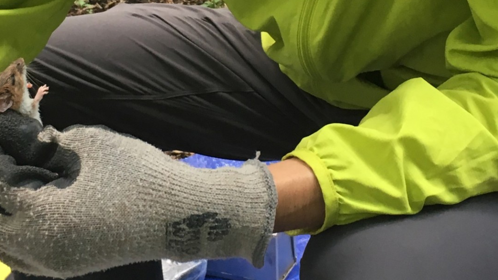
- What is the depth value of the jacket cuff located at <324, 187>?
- I'd estimate 75 centimetres.
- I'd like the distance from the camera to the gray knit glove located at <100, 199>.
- Approximately 73 centimetres.
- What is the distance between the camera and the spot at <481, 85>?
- 78 centimetres, roughly.
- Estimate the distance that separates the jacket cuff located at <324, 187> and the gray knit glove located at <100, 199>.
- Roughly 14 centimetres in a straight line.
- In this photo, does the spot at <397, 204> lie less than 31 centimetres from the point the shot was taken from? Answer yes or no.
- no
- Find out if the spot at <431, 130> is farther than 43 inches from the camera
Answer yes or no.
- no
